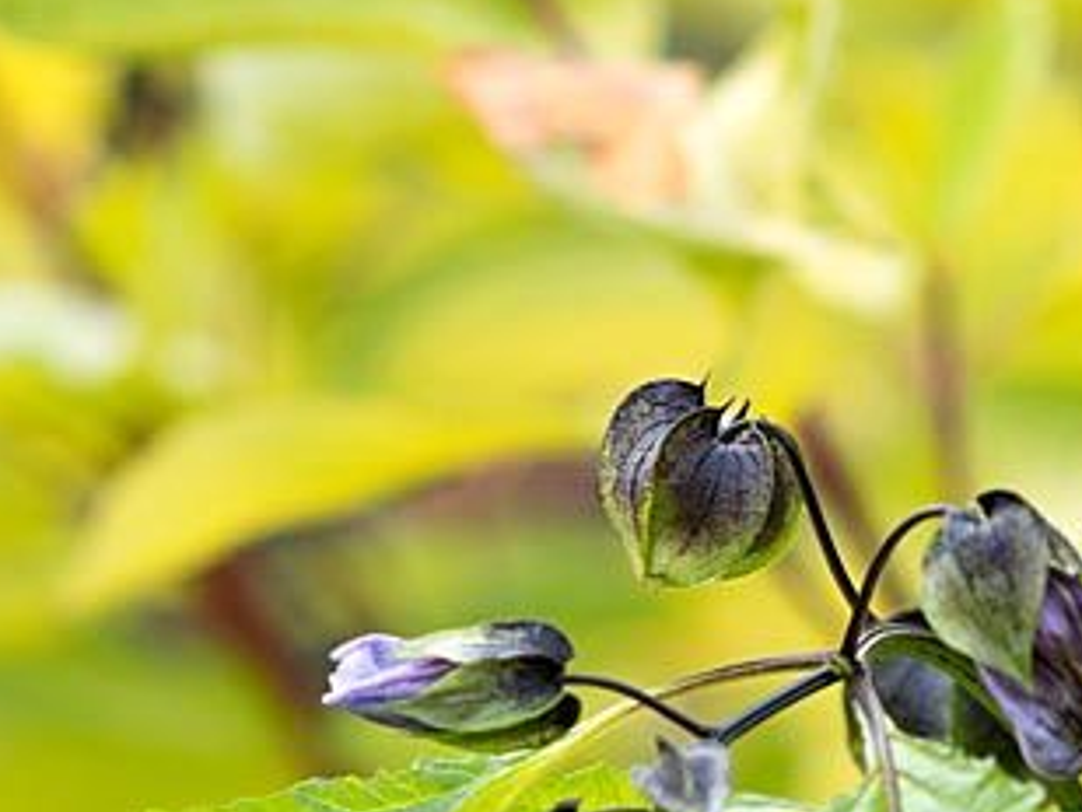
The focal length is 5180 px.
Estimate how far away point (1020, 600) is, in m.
0.600
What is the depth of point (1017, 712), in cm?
60.6
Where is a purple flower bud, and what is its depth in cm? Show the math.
Pixel: (456, 680)
Edges: (330, 680), (565, 687)
Span in pixels = √((565 - 330)² + (687 - 680)²) = 235 px
Real span ≈ 2.7 cm
Distance from the camera = focal length × real span / span in pixels = 5180 × 2.7 / 235 = 59.5 cm
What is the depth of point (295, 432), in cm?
92.3
